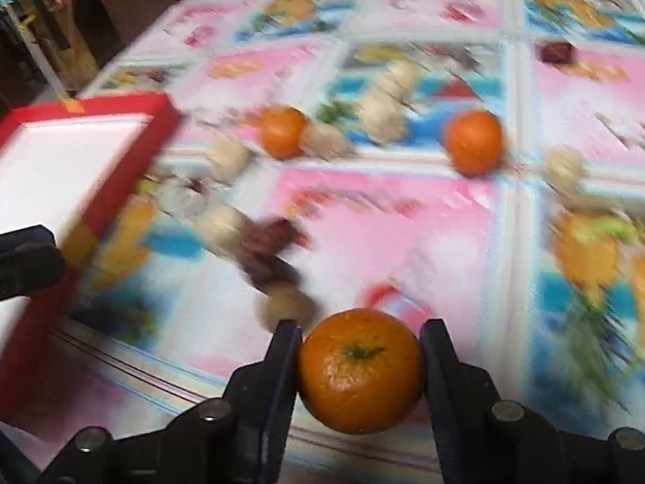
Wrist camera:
Prompt: The orange: how wide? [centimetres]
Response: I'd estimate 3.1 cm.

Prompt: If I'm looking through this camera, how far away is the orange? [centimetres]
Response: I'd estimate 9.6 cm.

